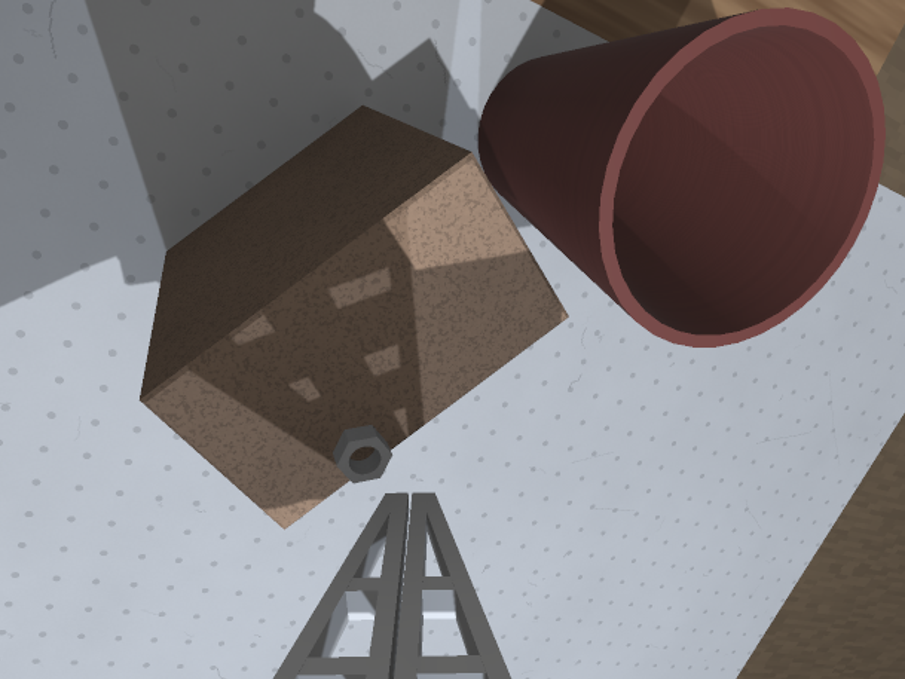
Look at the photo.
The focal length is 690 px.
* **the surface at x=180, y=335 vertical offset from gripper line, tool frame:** 34 millimetres up
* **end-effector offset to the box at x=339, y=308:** 12 millimetres to the left / 42 millimetres up / 0 millimetres back
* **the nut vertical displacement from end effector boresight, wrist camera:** 9 millimetres up
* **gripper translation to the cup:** 79 millimetres to the right / 56 millimetres up / 84 millimetres forward
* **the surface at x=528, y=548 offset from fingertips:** 43 millimetres to the right / 114 millimetres down / 126 millimetres forward
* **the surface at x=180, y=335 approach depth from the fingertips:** 8 millimetres
